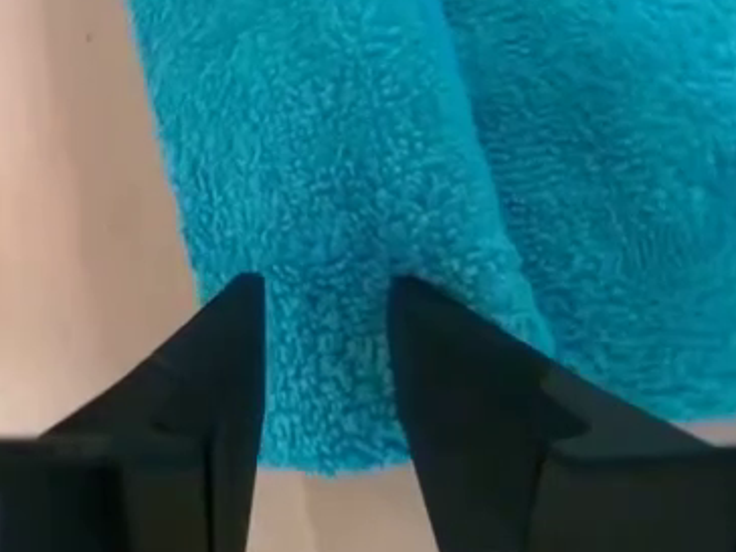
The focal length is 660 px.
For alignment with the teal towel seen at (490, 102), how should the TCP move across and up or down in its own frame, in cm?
right: 2.8 and up: 3.2
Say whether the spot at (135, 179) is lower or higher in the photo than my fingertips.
higher
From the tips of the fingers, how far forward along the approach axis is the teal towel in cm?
2.0
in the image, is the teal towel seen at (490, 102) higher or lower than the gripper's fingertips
higher
